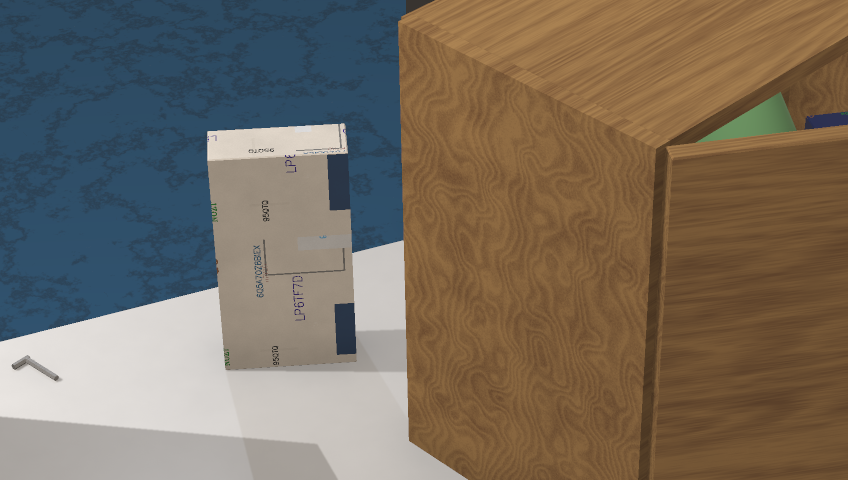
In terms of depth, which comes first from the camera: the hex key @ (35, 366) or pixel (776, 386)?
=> pixel (776, 386)
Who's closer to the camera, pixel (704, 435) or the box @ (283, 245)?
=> pixel (704, 435)
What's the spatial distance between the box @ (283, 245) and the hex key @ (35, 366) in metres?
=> 0.21
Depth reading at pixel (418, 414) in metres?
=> 1.48
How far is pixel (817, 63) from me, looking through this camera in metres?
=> 1.28
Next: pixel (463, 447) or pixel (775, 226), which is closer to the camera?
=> pixel (775, 226)
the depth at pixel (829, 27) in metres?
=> 1.30
